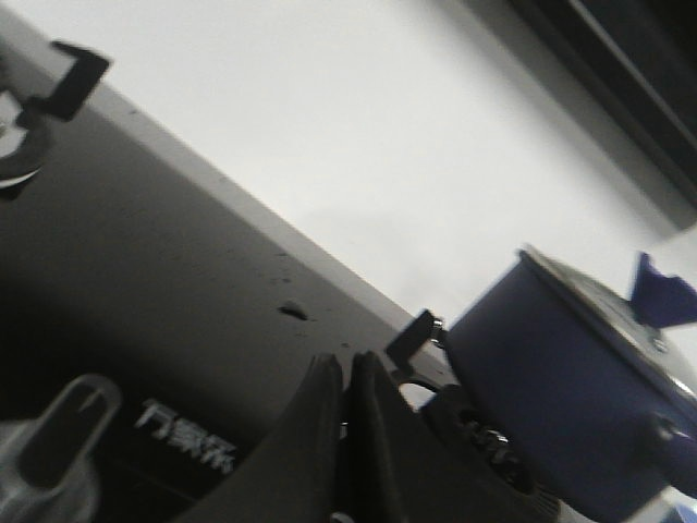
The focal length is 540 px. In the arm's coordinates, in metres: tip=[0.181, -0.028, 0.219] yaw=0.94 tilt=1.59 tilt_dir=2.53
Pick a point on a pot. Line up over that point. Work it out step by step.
Pot: pixel (570, 365)
Where the gripper would land: below the image
Offset right in the image ≈ 0.151 m
Offset up in the image ≈ 0.154 m
Image right, in the arm's axes = (cos(yaw), sin(yaw)) = (cos(0.94), sin(0.94)) = (0.590, 0.808)
Image up, in the arm's axes = (-sin(yaw), cos(yaw)) = (-0.808, 0.590)
Move = offset right × image right + offset up × image up = 0.151 × (0.590, 0.808) + 0.154 × (-0.808, 0.590) = (-0.035, 0.213) m
Target = tip + move = (0.181, -0.028) + (-0.035, 0.213) = (0.146, 0.185) m
Length of the move = √((-0.035)² + 0.213²) = 0.216 m
Lined up to begin with (within 0.02 m)? 0.216 ≥ 0.02, so no
